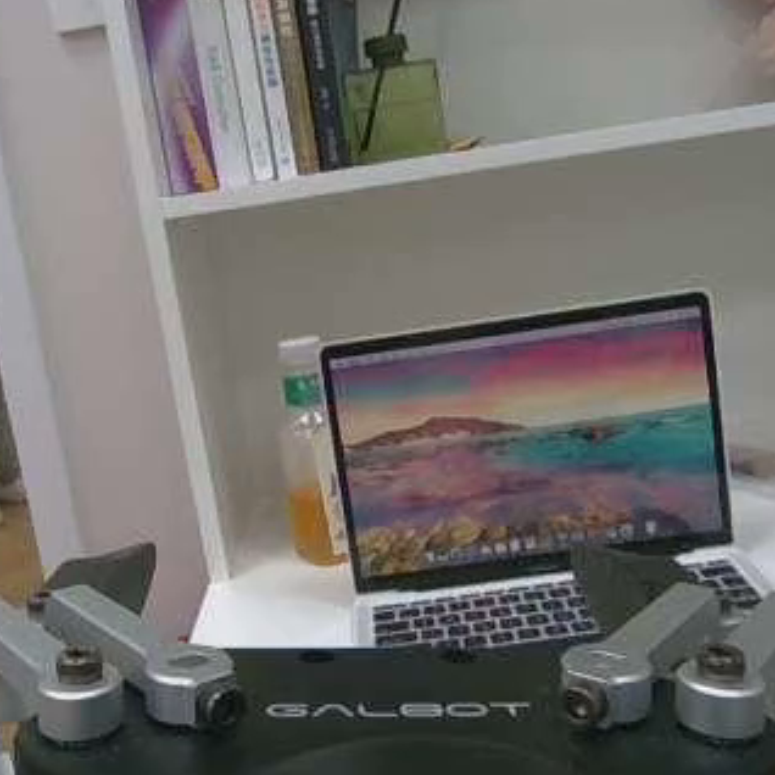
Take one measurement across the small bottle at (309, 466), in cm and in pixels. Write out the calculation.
Real size ≈ 20.4 cm
Edge pixels: (291, 339), (323, 563)
Apparent size = √((323 − 291)² + (563 − 339)²) = 226 px
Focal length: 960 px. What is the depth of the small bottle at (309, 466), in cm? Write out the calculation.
Depth = focal length × real size / apparent size = 960 × 20.4 / 226 = 86.7 cm
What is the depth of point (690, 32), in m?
0.995
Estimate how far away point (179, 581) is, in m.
1.127
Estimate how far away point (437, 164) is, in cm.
79.0
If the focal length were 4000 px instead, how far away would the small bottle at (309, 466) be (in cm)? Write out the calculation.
Depth = focal length × real size / apparent size = 4000 × 20.4 / 226 = 361.1 cm
